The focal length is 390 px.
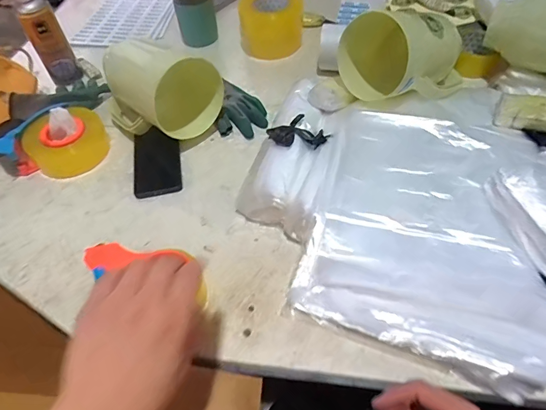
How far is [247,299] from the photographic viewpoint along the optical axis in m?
0.52

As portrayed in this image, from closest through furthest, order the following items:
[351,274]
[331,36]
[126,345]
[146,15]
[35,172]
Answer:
[126,345] → [351,274] → [35,172] → [331,36] → [146,15]

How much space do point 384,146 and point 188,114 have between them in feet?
1.12

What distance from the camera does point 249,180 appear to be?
59.0 centimetres

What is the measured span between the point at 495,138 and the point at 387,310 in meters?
0.35

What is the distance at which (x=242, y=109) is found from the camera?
2.432ft

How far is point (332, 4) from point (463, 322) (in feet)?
3.02

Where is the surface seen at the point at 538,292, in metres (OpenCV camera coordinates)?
(0.313, 0.103, 0.458)

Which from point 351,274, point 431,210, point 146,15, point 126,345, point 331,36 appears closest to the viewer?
point 126,345

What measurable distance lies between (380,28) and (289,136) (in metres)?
0.23

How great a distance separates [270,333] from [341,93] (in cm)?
43.7

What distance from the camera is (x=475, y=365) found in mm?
428

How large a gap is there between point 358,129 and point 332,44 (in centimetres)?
25.3

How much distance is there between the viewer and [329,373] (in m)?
0.46

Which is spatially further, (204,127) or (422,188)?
(204,127)

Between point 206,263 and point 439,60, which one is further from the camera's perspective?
point 439,60

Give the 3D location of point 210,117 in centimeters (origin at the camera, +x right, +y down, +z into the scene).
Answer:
(-11.4, -16.0, 70.7)

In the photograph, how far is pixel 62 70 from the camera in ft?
2.73

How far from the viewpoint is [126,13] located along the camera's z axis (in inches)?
41.18

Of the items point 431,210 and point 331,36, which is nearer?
point 431,210

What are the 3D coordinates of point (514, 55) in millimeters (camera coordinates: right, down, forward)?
(450, -277, 725)

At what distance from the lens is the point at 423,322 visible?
1.484ft

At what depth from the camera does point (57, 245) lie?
598 millimetres
